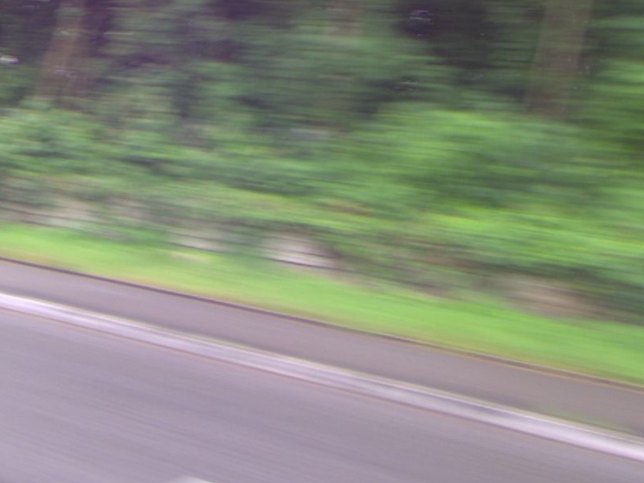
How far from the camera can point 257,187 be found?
13653mm

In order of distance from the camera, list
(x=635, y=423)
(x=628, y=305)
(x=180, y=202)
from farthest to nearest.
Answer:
(x=180, y=202), (x=628, y=305), (x=635, y=423)

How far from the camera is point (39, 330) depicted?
8.34m

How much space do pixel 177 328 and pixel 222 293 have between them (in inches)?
82.0

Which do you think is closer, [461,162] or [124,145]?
[461,162]

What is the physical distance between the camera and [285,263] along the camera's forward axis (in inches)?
518

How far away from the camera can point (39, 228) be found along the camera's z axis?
49.0 ft

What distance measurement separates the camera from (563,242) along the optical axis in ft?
37.5

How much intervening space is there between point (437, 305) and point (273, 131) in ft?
19.6

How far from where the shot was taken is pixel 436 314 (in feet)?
35.3

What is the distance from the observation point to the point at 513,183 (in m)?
12.5

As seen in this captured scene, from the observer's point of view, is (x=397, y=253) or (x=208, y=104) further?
(x=208, y=104)

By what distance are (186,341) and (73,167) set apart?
24.6 ft

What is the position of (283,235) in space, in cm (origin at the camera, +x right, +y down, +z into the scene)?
(-60, -9, 1298)

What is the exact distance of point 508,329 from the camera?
10420mm

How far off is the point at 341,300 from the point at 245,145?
16.4ft

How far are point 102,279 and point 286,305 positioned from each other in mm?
2714

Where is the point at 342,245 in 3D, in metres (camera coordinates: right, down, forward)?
(0.25, 0.05, 12.45)

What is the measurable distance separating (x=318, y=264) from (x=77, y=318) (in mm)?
4968

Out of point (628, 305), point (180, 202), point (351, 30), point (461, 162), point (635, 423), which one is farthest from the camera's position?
point (351, 30)

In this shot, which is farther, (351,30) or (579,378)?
(351,30)

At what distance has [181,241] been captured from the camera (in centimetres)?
1367

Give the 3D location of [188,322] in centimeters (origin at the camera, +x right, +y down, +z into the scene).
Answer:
(-149, 87, 945)
